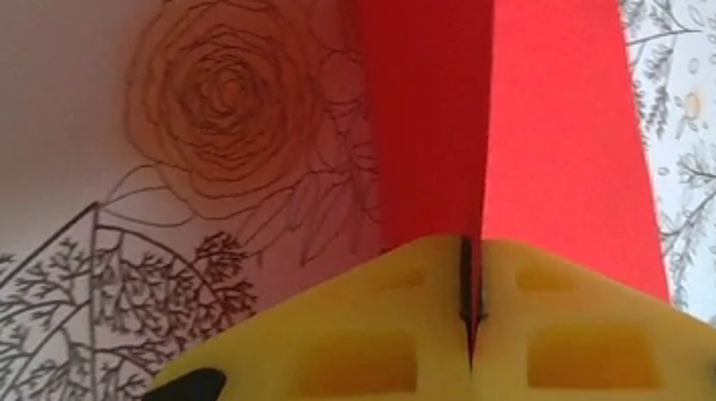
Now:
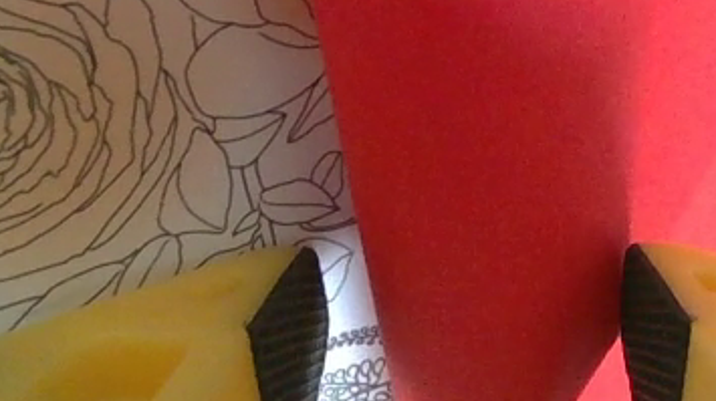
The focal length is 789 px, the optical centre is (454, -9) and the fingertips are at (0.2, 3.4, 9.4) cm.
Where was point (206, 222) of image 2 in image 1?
[328, 165]
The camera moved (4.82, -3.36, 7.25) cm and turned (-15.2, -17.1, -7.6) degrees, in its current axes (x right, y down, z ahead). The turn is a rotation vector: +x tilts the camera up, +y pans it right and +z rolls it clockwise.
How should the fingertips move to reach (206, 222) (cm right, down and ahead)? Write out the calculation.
In image 1: (328, 165)
Lens distortion: small
With the camera's turn undone = (328, 165) rotated by (15.2, 17.1, 7.6) degrees = (559, -50)
Shift in x = 559 - 206 = 353 px
Pixels from centre = 559 - 454 = 105 px
Depth = (focal length * move right - pixels from centre * move ahead) / shift = (789 * 4.82 - 105 * 7.25) / 353 = (3802.98 - 761.25) / 353 = 3041.73 / 353 = 8.6 cm
Right of the camera = (x - centre x) * depth / focal length = (206 - 454) * 8.6 / 789 = -2.7 cm
Down from the camera = (y - centre y) * depth / focal length = (222 - (-9)) * 8.6 / 789 = 2.5 cm
Offset = (right, down, depth) - fingertips = (-2.7, 2.5, 8.6) - (0.2, 3.4, 9.4) = (-2.9, -0.9, -0.8) cm
Between the fingers? maybe
